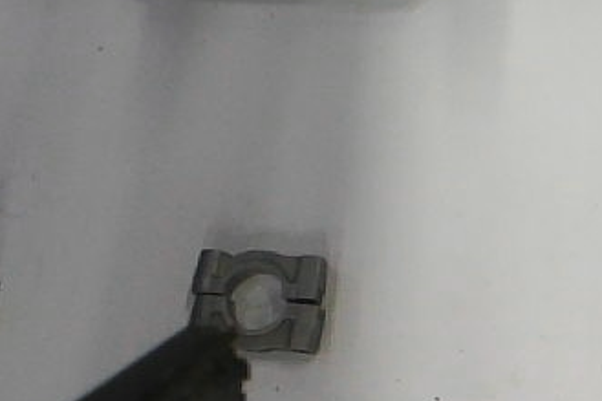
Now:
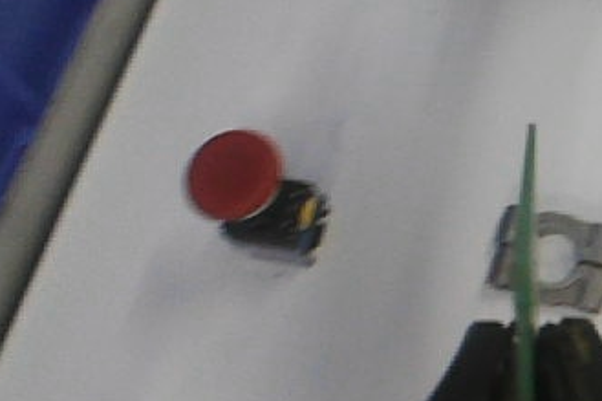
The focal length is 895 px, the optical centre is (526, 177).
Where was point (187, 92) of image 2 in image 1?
out of view
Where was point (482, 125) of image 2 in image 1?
[168, 166]
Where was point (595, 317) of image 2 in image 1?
[310, 357]
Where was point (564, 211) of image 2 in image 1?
[268, 248]
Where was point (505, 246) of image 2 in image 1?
[202, 295]
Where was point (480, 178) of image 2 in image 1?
[171, 225]
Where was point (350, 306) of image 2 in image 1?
[33, 392]
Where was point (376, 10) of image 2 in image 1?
[34, 53]
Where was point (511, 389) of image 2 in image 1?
on the gripper
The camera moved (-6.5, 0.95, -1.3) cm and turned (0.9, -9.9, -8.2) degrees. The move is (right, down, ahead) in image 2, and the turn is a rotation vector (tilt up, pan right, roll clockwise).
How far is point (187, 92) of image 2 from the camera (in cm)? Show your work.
Match in image 1: out of view, so can't triangulate
Depth by eye ≈ 46.1 cm
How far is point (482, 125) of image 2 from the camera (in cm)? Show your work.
Match in image 1: (168, 166)
Lens distortion: small
Without the rotation = (168, 166) rotated by (-0.9, 9.9, 8.2) degrees = (341, 143)
Disparity in x = 341 - 482 = -141 px
Pixels from centre = 341 - 526 = -185 px
Depth = (focal length * move right - pixels from centre * move ahead) / disparity = (895 * (-6.5) - (-185) * (-1.3)) / (-141) = (-5817.5 - 240.5) / (-141) = -6058 / (-141) = 43.0 cm
